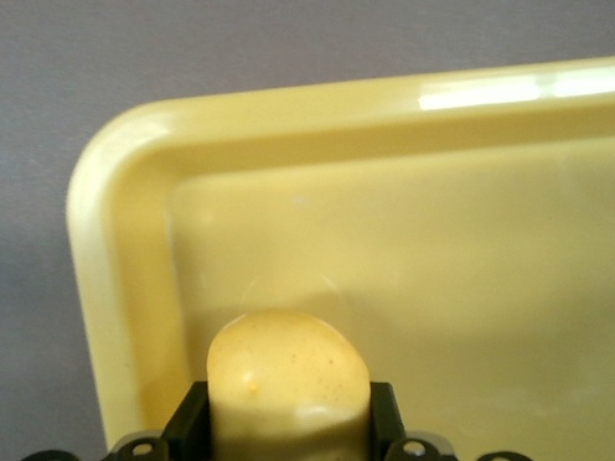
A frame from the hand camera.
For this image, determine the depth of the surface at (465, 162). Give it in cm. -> 18.1 cm
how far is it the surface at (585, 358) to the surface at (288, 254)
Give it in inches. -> 5.0 in
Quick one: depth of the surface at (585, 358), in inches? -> 7.4 in
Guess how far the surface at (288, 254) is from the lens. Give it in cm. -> 18.8 cm
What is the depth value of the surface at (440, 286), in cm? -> 18.6 cm
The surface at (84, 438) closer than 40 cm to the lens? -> yes
